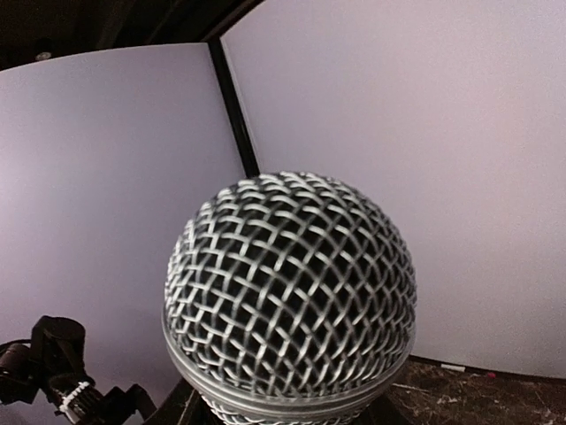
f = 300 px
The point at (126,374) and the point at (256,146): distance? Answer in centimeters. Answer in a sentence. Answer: The direct distance between the point at (126,374) and the point at (256,146) works out to 68.7 cm.
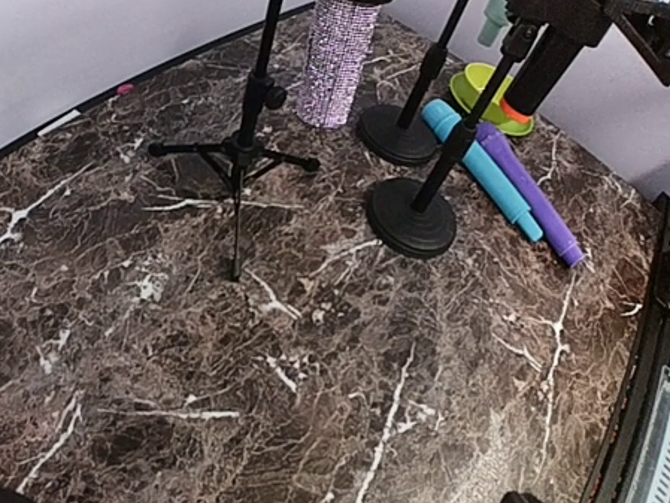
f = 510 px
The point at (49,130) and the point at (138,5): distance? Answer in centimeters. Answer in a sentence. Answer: The direct distance between the point at (49,130) and the point at (138,5) works out to 18.9 cm.
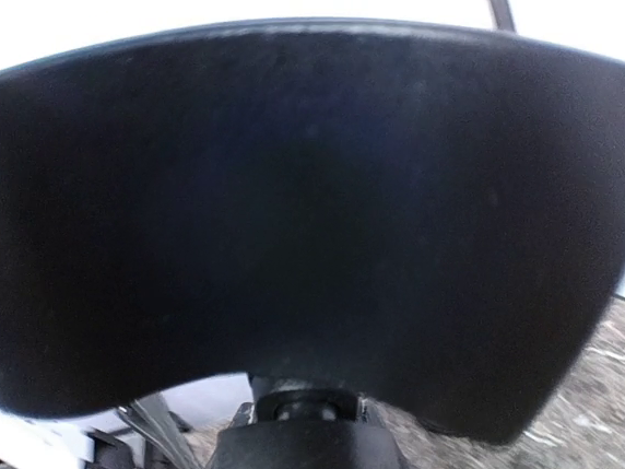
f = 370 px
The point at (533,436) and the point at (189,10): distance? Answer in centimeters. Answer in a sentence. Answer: The direct distance between the point at (533,436) and the point at (189,10) works out to 65.2 cm.
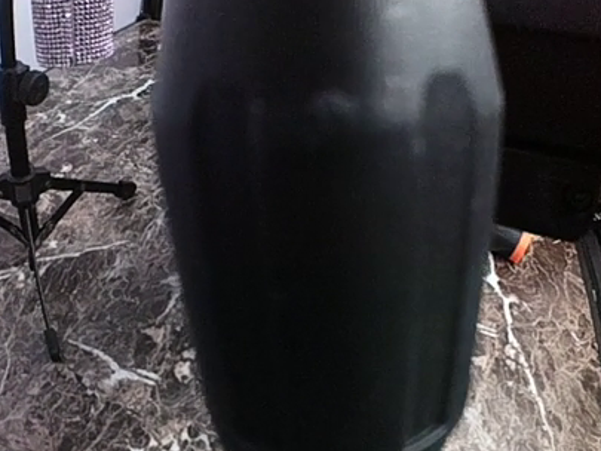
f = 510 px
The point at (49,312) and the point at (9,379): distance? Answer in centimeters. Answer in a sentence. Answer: The direct distance between the point at (49,312) and the point at (9,379) works out to 6.1 cm.
